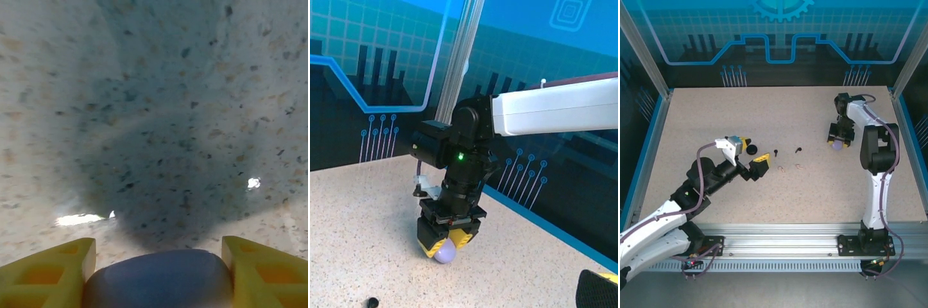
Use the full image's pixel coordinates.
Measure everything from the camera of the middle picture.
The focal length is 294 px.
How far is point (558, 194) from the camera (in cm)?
74.7
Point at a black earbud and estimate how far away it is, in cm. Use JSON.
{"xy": [371, 306], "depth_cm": 40.5}
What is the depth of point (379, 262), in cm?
49.3
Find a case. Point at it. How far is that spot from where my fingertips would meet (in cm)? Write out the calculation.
Where the fingertips would meet: pixel (437, 287), depth: about 9.3 cm
Case: pixel (447, 252), depth: about 51.1 cm
Ahead = object depth - fingertip depth = 51.1 - 9.3 = 41.8 cm
Right of the fingertips: about 2.3 cm
Down from the fingertips: about 9.3 cm
Straight-line distance = sqrt(ahead^2 + right^2 + down^2) = sqrt(41.8^2 + 2.3^2 + 9.3^2) = 42.9 cm
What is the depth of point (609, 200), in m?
0.669
